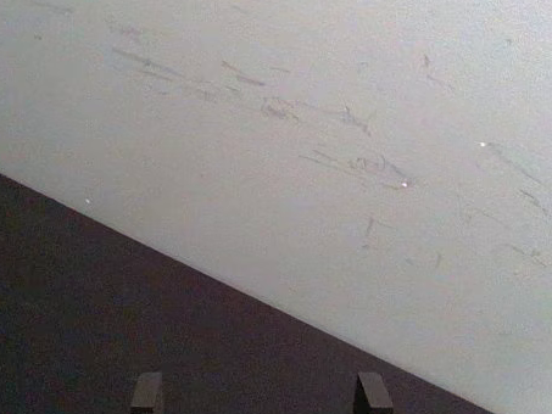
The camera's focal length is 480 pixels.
(1) For point (101, 218) and point (461, 259), which is farther from the camera?
Solution: point (101, 218)
(2) Judging from the image, how far is point (157, 119) from point (187, 306)? No need to be exact.
Solution: around 166 mm
(3) From the camera's point of view, which is nearer: point (157, 119) or point (528, 56)?
Solution: point (528, 56)
(4) depth from camera for point (187, 306)
No need to be exact.
Solution: around 390 mm
